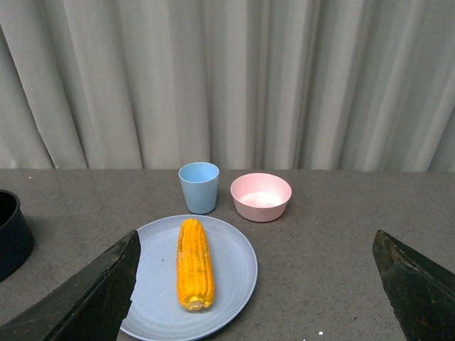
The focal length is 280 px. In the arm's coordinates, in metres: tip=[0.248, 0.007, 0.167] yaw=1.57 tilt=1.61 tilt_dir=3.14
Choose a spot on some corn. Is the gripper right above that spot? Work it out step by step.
Corn: at (195, 263)
Where the gripper would land: below the image
Error right in the image ≈ -0.060 m
Error up in the image ≈ 0.208 m
Image right, in the arm's axes = (cos(yaw), sin(yaw)) = (cos(1.57), sin(1.57)) = (0.001, 1.000)
Image up, in the arm's axes = (-sin(yaw), cos(yaw)) = (-1.000, 0.001)
Move = error right * image right + error up * image up = -0.060 * (0.001, 1.000) + 0.208 * (-1.000, 0.001) = (-0.208, -0.060) m
Target = tip + move = (0.248, 0.007) + (-0.208, -0.060) = (0.040, -0.053) m
Length of the move = sqrt((-0.208)^2 + (-0.060)^2) = 0.216 m
Lined up (within 0.02 m)? 0.216 >= 0.02, so no
